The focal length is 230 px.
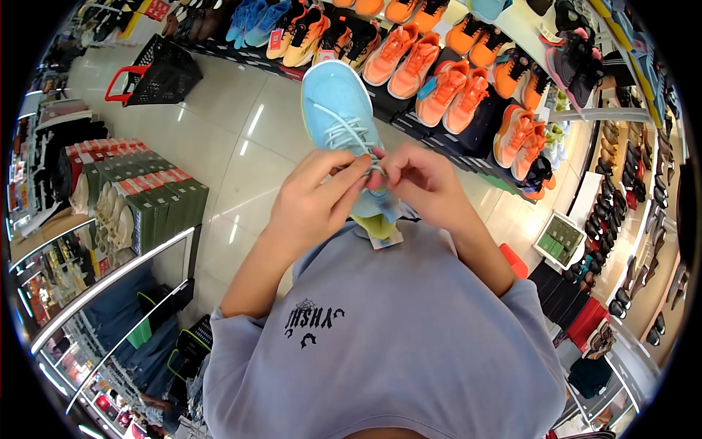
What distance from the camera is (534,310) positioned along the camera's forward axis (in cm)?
20.6

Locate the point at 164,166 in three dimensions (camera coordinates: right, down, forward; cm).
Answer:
(-150.9, -39.9, 130.7)

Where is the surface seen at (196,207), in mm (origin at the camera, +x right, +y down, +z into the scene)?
(-1160, -61, 1385)

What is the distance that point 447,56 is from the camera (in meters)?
0.674

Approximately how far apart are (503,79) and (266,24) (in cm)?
100.2

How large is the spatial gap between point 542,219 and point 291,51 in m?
2.215

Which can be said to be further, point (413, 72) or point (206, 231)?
point (206, 231)

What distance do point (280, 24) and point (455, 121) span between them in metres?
0.812

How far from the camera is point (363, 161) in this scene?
0.758ft

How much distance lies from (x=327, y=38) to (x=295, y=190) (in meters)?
0.792

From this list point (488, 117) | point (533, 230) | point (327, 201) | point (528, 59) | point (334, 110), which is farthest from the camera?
point (533, 230)

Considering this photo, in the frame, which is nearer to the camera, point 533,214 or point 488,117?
point 488,117

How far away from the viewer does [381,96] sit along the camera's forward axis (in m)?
0.778

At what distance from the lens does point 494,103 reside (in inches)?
30.84

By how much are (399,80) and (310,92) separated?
0.550m

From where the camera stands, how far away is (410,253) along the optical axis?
31.3 centimetres

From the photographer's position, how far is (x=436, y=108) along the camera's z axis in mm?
670

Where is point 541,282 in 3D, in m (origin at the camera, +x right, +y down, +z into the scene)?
(1.763, 0.626, 1.472)

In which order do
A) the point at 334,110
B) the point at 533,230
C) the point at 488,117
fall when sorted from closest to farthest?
the point at 334,110
the point at 488,117
the point at 533,230

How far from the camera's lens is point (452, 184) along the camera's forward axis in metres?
0.210

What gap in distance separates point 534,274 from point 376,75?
205.7 centimetres

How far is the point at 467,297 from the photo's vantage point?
0.709 feet

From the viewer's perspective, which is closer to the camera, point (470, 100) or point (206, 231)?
point (470, 100)
